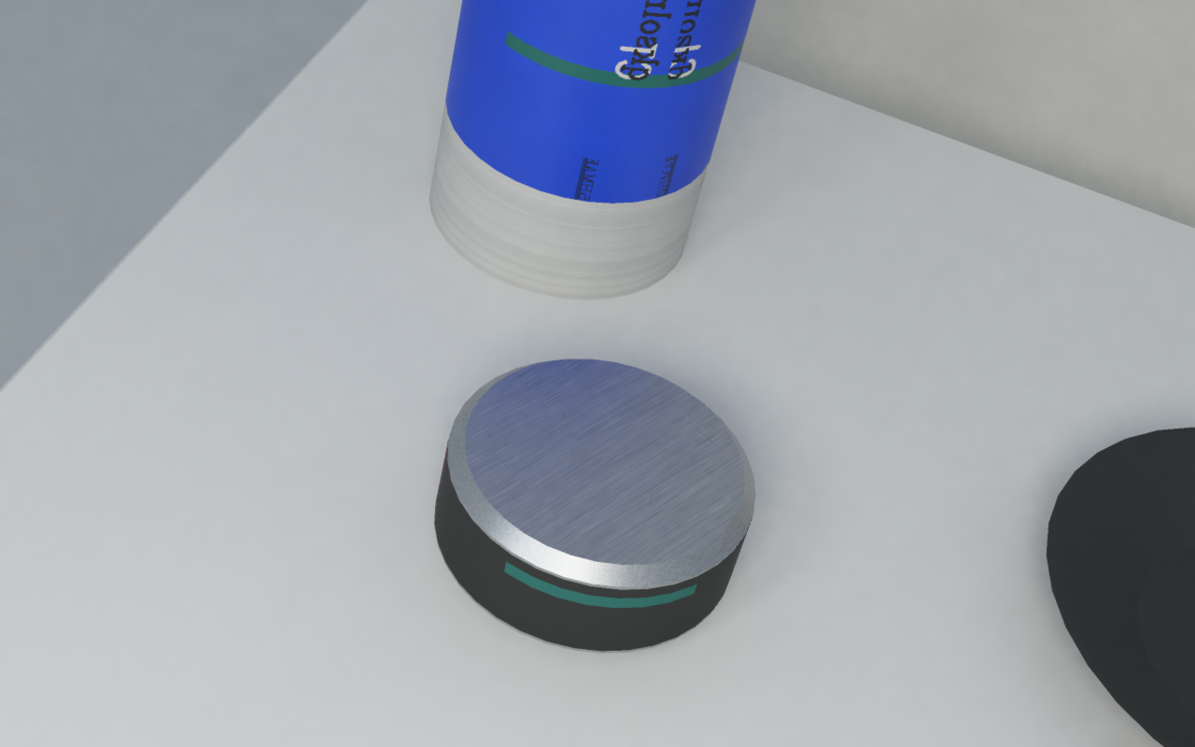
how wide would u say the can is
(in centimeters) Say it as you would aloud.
eight centimetres
